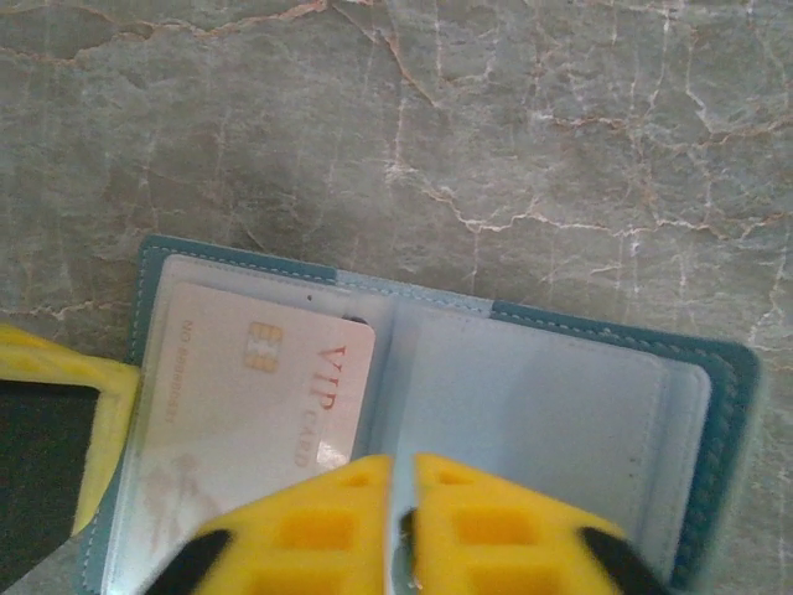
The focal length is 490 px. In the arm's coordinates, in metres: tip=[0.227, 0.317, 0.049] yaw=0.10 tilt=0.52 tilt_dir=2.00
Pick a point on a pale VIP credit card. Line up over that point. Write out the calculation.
Pale VIP credit card: at (249, 397)
Where the gripper would land: (421, 441)
Offset right in the picture ~ -0.042 m
Offset up in the picture ~ 0.010 m
Picture right, in the arm's axes = (cos(yaw), sin(yaw)) = (cos(0.10), sin(0.10)) = (0.995, 0.100)
Picture up, in the arm's axes = (-sin(yaw), cos(yaw)) = (-0.100, 0.995)
Move = offset right * picture right + offset up * picture up = -0.042 * (0.995, 0.100) + 0.010 * (-0.100, 0.995) = (-0.043, 0.006) m
New position = tip + move = (0.227, 0.317) + (-0.043, 0.006) = (0.184, 0.323) m
Distance to move = sqrt((-0.043)**2 + 0.006**2) = 0.043 m
Lined up already (within 0.02 m)? 0.043 >= 0.02, so no
